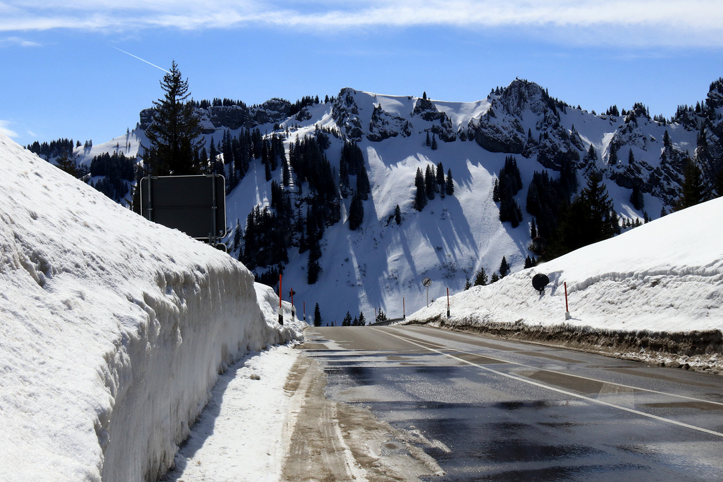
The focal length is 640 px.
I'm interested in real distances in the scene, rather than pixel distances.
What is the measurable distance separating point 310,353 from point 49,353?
14.9 metres

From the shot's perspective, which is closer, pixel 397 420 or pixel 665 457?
pixel 665 457

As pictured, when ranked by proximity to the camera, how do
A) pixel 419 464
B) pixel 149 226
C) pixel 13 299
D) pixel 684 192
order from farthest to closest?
pixel 684 192 → pixel 149 226 → pixel 419 464 → pixel 13 299

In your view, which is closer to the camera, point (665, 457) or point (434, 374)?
point (665, 457)

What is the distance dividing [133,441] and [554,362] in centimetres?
1275

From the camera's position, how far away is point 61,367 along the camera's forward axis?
11.3ft

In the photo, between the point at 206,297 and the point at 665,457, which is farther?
the point at 206,297

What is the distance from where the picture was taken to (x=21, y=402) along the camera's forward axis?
300cm

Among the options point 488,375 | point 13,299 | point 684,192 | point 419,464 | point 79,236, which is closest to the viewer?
point 13,299

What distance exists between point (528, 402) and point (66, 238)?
287 inches

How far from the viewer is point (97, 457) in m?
3.03

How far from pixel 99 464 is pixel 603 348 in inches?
712

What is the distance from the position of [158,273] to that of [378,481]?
114 inches

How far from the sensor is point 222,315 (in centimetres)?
1055

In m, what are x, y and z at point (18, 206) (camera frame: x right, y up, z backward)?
(-2.59, 0.26, -4.80)

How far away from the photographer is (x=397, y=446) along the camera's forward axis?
7203mm

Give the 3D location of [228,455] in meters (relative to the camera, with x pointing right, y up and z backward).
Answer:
(-1.35, -2.18, -6.56)

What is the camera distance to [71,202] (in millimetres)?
6324

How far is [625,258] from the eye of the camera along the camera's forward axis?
2367 cm

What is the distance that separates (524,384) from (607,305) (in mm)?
11180

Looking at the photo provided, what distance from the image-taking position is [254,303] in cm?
1583

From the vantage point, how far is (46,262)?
4417 millimetres

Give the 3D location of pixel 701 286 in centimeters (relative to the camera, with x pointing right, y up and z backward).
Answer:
(929, -124, -1757)
